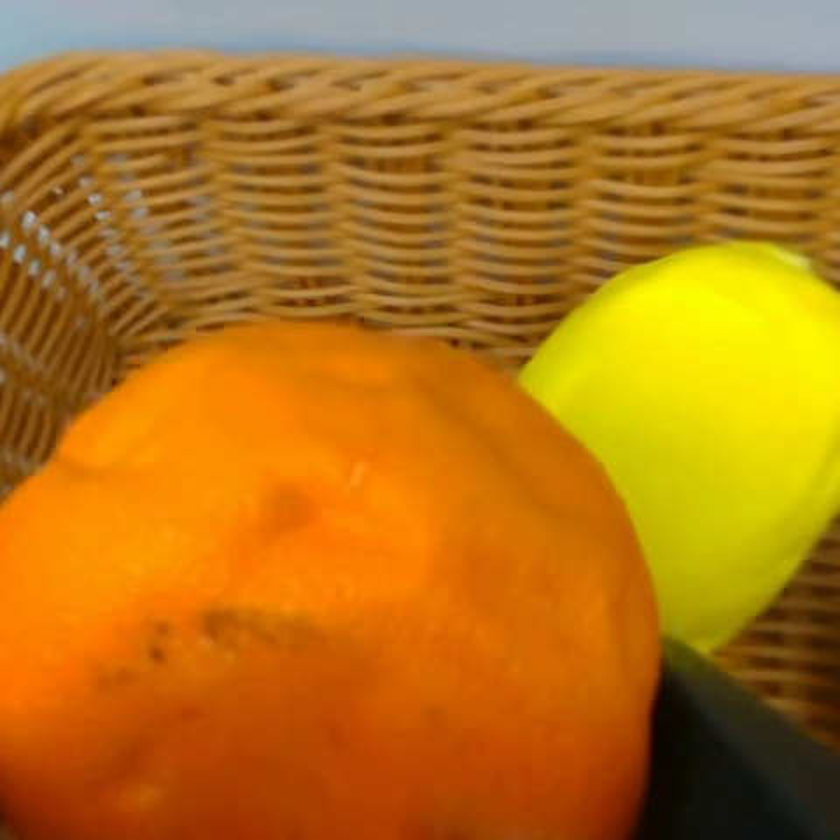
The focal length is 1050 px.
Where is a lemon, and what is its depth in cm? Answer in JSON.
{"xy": [709, 422], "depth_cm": 17.4}
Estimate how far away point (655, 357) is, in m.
0.18
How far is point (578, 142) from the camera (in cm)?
20.7
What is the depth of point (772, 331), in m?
0.17
